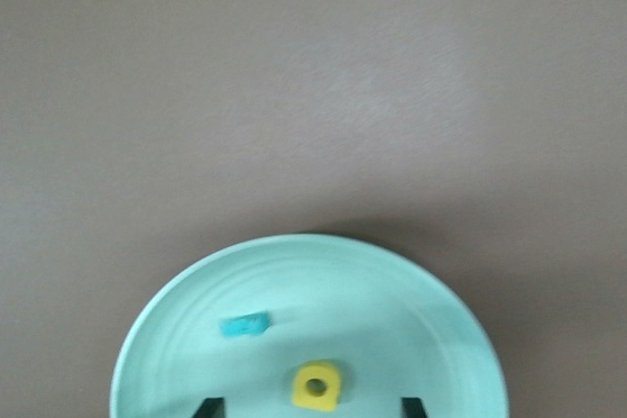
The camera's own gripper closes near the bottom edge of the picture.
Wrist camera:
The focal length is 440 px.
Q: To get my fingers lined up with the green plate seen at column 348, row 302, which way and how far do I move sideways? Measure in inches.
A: right by 0.6in
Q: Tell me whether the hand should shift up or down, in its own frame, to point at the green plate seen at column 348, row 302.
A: up
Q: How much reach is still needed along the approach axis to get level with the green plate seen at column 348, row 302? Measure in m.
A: 0.057m
